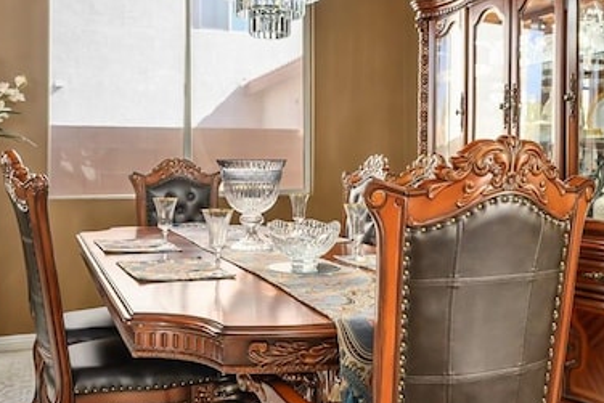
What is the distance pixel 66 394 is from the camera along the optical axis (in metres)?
2.08

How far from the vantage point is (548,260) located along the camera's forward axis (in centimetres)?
140

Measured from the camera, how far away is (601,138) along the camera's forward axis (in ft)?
9.30

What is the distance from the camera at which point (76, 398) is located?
82.9 inches

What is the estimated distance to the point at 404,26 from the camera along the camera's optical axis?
5.05m

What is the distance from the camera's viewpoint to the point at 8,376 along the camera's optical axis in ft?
12.5

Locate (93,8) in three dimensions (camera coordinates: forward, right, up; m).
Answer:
(4.46, -1.30, 1.21)

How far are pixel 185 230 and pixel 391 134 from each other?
2.09 m

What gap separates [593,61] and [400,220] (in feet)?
6.73

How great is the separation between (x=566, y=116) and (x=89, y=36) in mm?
2972

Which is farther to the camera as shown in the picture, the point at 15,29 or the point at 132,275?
the point at 15,29

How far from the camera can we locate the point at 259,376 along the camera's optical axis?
161 centimetres

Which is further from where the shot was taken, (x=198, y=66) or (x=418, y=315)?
(x=198, y=66)

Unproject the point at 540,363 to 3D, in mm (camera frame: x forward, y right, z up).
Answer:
(1456, 498, -338)

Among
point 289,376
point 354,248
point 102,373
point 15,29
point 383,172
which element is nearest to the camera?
point 289,376

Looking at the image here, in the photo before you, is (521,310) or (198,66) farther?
(198,66)

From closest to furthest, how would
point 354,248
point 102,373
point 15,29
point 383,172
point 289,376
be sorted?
1. point 289,376
2. point 102,373
3. point 354,248
4. point 383,172
5. point 15,29

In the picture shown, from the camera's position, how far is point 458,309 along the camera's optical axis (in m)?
1.30

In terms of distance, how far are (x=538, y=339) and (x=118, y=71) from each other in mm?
3689

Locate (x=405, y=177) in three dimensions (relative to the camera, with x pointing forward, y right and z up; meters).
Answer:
(1.25, 0.19, 0.04)

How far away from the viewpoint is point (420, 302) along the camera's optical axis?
4.17 feet

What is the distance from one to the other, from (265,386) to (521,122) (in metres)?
2.21

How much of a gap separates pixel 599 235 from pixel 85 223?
3056 millimetres
